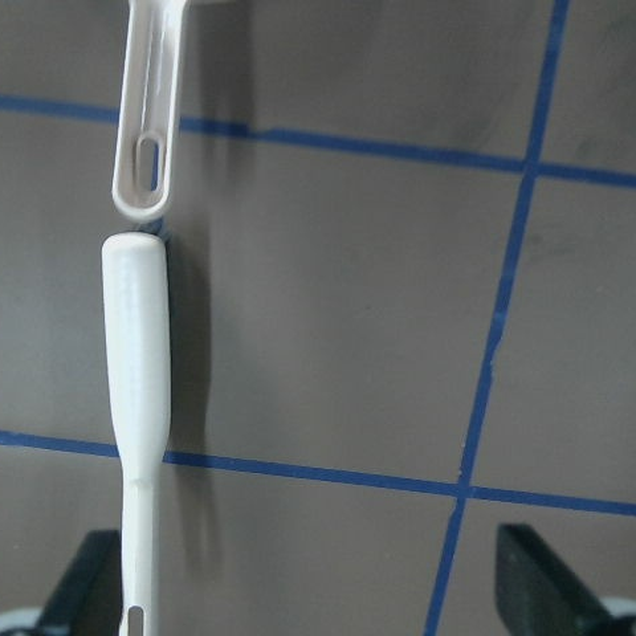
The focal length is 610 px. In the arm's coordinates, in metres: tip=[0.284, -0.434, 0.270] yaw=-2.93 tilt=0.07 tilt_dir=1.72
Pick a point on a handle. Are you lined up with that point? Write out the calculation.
Handle: at (155, 27)
Going straight down, the gripper lands at: (279, 338)
Error right in the picture ≈ -0.068 m
Error up in the picture ≈ 0.187 m
Picture right, in the arm's axes = (cos(yaw), sin(yaw)) = (cos(-2.93), sin(-2.93)) = (-0.978, -0.210)
Picture up, in the arm's axes = (-sin(yaw), cos(yaw)) = (0.210, -0.978)
Move = error right × picture right + error up × picture up = -0.068 × (-0.978, -0.210) + 0.187 × (0.210, -0.978) = (0.106, -0.169) m
New position = tip + move = (0.284, -0.434) + (0.106, -0.169) = (0.390, -0.603) m
Distance to move = √(0.106² + (-0.169)²) = 0.199 m
Lined up (within 0.02 m)? 0.199 ≥ 0.02, so no
